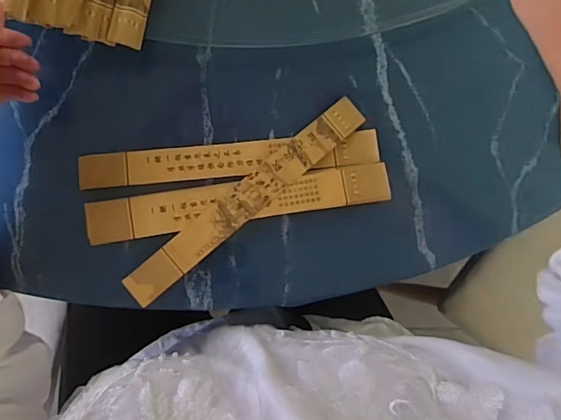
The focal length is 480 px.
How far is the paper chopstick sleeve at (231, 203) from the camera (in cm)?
42.7
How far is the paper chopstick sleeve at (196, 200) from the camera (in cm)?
42.1
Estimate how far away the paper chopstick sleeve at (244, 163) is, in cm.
43.1
